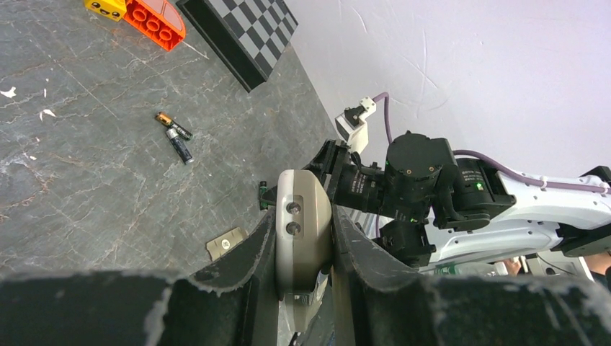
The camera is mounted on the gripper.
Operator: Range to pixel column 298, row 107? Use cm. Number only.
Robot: 64.8
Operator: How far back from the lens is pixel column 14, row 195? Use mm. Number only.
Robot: 209
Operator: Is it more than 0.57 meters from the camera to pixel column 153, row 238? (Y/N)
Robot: N
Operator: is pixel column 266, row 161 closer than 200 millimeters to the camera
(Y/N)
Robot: N
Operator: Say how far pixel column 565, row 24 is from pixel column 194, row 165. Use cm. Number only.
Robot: 73.2
